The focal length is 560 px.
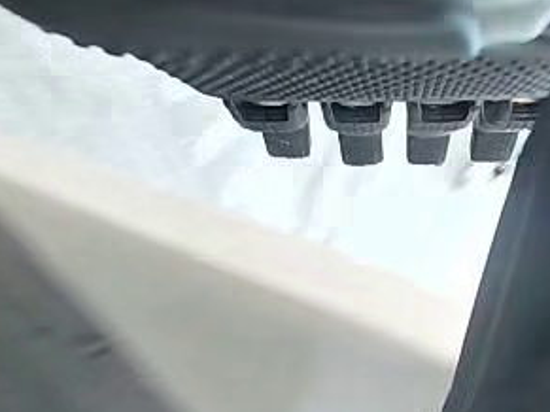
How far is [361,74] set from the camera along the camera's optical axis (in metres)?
0.072

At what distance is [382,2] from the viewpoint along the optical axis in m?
0.051

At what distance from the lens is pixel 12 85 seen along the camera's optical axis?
80.5 cm

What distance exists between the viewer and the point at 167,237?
1.768 ft

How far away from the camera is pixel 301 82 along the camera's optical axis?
8.0 centimetres

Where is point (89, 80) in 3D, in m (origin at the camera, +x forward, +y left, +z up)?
(0.884, 0.256, 0.176)

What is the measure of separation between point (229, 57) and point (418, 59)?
2.2cm

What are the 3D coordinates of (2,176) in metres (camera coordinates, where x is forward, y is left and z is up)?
(0.684, 0.290, 0.029)

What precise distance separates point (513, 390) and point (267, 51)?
0.143 feet

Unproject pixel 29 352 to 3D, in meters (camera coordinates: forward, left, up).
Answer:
(0.935, 0.372, -0.229)

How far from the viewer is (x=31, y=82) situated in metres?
0.821

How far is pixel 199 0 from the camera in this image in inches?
2.20

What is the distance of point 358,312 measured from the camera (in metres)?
0.420

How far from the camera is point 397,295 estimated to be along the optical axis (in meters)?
0.427

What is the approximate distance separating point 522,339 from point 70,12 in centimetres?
5.5
